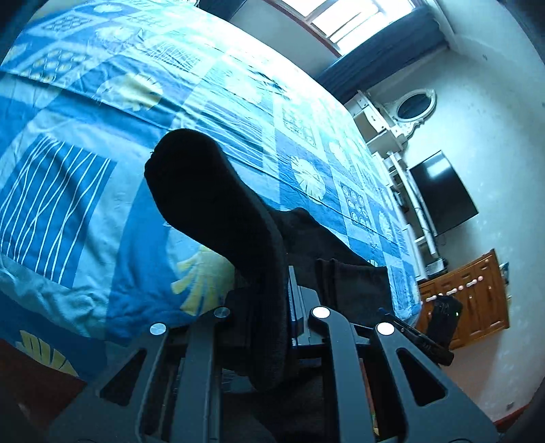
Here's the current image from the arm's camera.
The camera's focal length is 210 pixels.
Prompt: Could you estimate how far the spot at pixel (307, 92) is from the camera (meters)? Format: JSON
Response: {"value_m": 0.956}

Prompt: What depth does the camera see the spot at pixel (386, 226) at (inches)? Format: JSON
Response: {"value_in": 31.0}

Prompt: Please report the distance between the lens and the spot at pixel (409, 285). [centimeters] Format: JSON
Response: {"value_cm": 72.4}

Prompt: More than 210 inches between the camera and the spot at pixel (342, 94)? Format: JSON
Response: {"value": false}

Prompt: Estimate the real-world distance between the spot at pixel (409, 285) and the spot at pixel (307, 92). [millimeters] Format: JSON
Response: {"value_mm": 1059}

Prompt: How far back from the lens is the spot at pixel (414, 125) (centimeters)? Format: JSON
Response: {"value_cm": 216.6}

